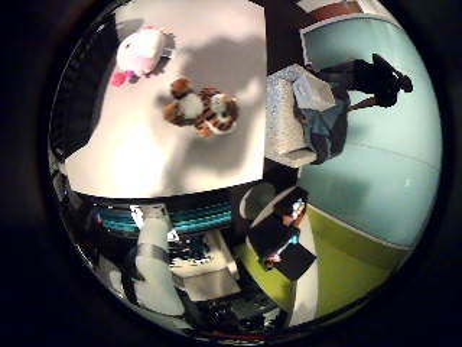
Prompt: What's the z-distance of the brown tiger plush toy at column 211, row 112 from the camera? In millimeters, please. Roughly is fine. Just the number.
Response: 210

